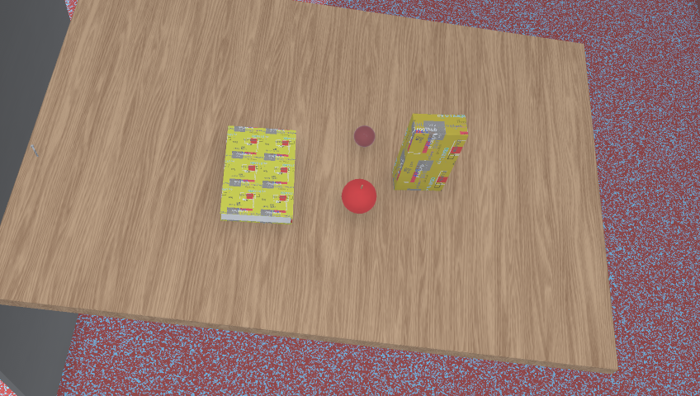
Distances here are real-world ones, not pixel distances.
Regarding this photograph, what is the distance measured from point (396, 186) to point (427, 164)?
0.287 ft

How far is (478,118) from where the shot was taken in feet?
4.745

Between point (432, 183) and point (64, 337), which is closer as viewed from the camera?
point (432, 183)

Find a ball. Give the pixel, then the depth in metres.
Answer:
(364, 136), 1.347 metres

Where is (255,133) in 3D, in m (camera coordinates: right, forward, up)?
(-0.170, 1.330, 0.116)

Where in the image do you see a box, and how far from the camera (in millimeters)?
(429, 151), 1231 millimeters

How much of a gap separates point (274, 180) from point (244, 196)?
61mm

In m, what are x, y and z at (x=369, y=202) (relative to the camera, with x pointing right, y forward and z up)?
(0.033, 1.272, -0.008)

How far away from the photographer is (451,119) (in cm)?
120.5

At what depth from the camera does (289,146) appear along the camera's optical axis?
1.326 m

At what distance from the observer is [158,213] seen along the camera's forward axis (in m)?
1.260

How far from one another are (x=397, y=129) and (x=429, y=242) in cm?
24.0

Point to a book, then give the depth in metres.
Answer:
(258,176), 1.289 metres

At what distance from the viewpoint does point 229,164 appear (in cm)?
129.2

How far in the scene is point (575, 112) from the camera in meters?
1.485

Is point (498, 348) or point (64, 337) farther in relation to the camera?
point (64, 337)

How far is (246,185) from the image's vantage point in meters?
1.277

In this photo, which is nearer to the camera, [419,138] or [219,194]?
[419,138]

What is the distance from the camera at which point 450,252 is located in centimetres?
129.6

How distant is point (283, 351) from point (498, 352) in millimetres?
961
